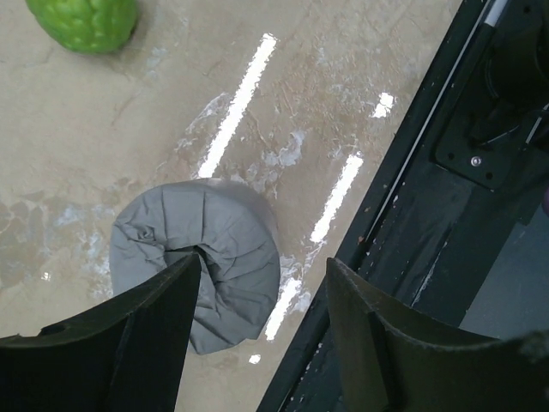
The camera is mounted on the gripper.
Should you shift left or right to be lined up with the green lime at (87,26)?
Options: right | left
left

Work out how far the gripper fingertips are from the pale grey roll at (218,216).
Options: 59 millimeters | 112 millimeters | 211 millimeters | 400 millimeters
59 millimeters

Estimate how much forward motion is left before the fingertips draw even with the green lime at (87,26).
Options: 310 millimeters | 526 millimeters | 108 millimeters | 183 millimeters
183 millimeters

